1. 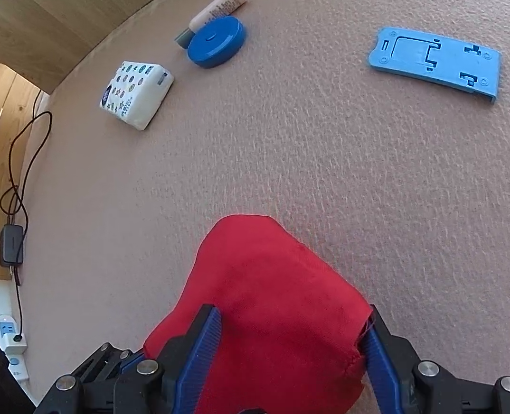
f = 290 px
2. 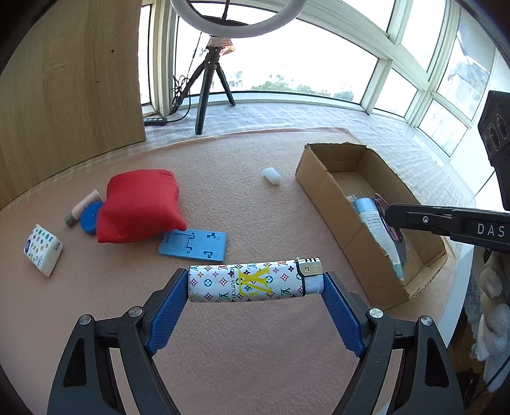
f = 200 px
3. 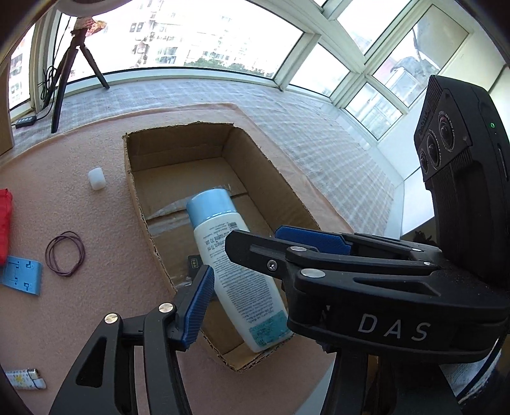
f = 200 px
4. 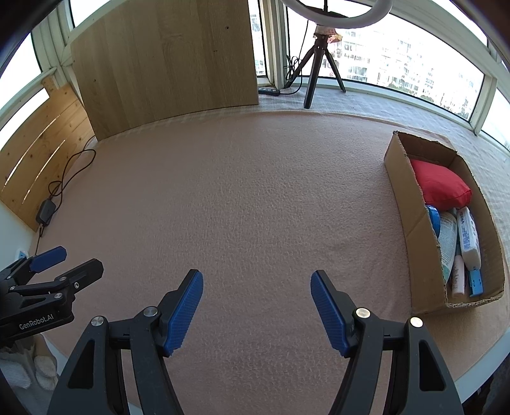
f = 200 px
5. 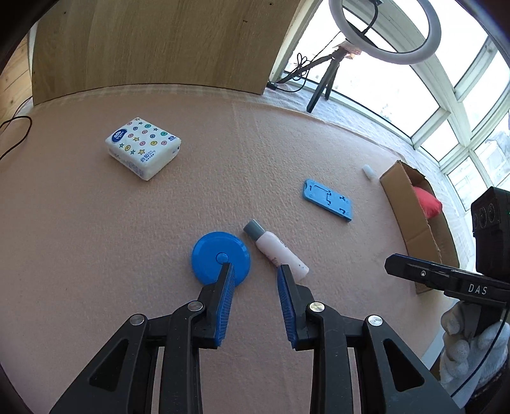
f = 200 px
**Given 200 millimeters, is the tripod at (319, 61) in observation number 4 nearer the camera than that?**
Nope.

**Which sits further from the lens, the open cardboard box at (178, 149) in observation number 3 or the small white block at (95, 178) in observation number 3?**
The open cardboard box is the farther one.

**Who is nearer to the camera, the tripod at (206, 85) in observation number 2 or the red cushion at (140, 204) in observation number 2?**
The red cushion, it seems.

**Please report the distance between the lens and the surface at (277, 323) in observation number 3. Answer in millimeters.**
Roughly 117 millimeters from the viewpoint.

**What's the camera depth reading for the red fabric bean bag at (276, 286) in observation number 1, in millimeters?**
110 millimeters from the camera.

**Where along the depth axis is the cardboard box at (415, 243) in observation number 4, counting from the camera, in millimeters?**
Maybe 170 millimeters.

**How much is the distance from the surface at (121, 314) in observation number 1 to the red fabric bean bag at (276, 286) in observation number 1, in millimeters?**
Roughly 165 millimeters.

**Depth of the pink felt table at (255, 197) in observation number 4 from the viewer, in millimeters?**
The depth is 253 millimeters.

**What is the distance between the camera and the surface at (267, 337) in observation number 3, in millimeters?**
The camera is 113 millimeters from the surface at (267, 337) in observation number 3.

